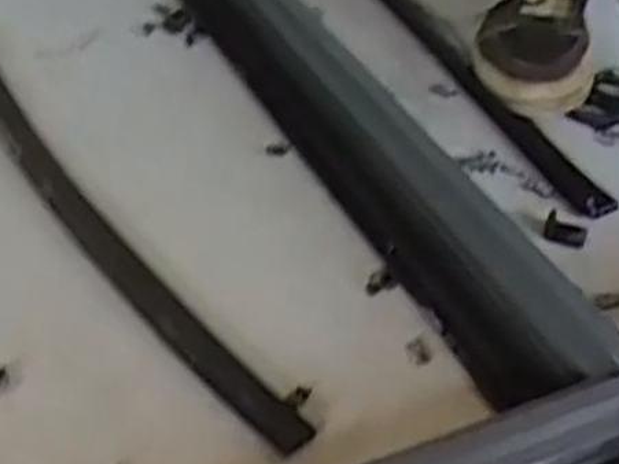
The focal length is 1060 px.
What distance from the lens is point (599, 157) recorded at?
33.45 inches

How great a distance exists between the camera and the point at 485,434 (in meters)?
0.535

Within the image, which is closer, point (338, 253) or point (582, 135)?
point (338, 253)

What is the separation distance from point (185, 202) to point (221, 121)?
102 millimetres

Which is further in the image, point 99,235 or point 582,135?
point 582,135

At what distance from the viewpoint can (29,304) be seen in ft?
2.310

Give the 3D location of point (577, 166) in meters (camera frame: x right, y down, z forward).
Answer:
(0.214, -0.052, 0.841)

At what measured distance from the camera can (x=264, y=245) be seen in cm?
75.2

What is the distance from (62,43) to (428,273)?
0.459 meters

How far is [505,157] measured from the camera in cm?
84.0

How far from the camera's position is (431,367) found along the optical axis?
66.9cm

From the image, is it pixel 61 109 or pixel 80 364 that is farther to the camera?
pixel 61 109

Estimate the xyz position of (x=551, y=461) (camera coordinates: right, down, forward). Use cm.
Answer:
(12.2, 11.6, 53.4)

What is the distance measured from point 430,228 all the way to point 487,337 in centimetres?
9.3

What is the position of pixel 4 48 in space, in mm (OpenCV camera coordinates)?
(-270, -163, 957)

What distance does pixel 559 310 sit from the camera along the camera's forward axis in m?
0.608

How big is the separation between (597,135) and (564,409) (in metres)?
0.394

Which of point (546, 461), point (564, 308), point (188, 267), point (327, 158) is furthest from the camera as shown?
point (327, 158)

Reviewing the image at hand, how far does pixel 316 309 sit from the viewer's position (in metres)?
0.705

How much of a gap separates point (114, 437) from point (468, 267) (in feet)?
0.796

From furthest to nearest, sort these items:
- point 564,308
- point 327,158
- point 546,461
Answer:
point 327,158, point 564,308, point 546,461

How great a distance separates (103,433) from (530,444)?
245mm

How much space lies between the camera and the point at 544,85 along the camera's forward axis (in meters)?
0.868
